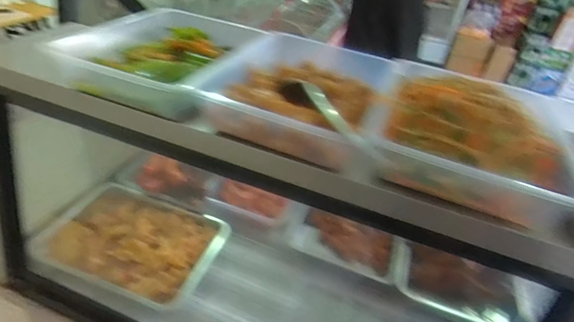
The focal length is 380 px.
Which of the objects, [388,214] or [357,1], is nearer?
[388,214]

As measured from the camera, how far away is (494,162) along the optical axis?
46.5cm

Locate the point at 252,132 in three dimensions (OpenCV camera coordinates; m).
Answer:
(-0.046, -0.037, 0.489)

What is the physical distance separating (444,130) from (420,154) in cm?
7.4

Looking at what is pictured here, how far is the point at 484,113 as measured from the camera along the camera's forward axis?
0.463m

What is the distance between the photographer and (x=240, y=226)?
0.998 m

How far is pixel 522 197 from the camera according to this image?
1.326 ft

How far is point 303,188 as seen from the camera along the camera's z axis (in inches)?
20.20

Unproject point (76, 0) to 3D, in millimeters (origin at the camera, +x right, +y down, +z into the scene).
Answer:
(-775, -592, 1371)

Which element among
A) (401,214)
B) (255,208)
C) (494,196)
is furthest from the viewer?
(255,208)

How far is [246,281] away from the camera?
899mm

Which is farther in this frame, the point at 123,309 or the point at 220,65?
the point at 123,309

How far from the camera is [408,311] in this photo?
2.880ft

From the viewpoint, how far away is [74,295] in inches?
31.01

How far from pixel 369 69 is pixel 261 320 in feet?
1.888

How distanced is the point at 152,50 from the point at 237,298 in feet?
1.847

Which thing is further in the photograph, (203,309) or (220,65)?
(203,309)

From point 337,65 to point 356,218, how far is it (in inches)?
12.51

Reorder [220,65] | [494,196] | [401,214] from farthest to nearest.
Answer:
[220,65], [401,214], [494,196]

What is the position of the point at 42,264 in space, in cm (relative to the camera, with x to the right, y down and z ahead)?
(-53.0, 22.4, 78.9)

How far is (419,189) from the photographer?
18.16 inches

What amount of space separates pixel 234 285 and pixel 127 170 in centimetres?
43.3

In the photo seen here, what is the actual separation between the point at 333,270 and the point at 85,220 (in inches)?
25.33
